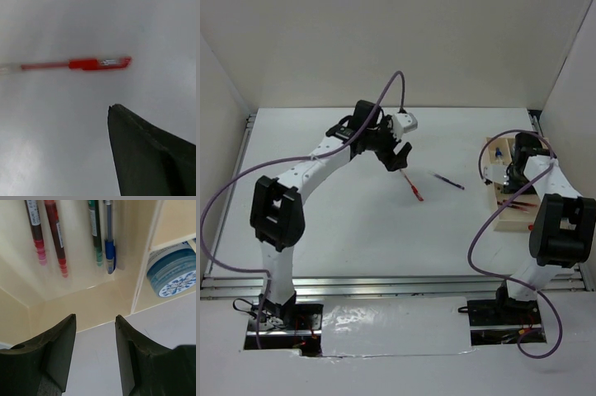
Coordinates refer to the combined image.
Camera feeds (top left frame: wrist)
Give me the direct distance from the spot at 77,16 to the red pen at 59,65. No need to be exact.
=> roughly 2 in
please estimate depth for the spot at 83,99
No need to be exact.
=> roughly 12 in
What depth does the camera see the red pen at 59,65 at? No need to be exact.
=> roughly 12 in
What's the distance between the spot at 37,176 and the spot at 83,99? No need to be exact.
=> roughly 4 in
Can you tell how far the spot at 90,69 is from the camera? No need to be exact.
=> roughly 12 in
I'd like the distance from the camera to the spot at 37,176. No need to be exact.
=> roughly 12 in
